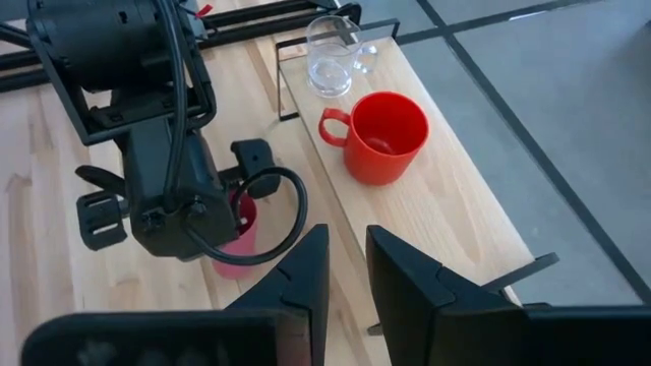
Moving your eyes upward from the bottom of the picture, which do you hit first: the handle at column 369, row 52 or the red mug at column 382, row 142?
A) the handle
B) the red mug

B

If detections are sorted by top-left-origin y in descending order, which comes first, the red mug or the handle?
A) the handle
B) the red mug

B

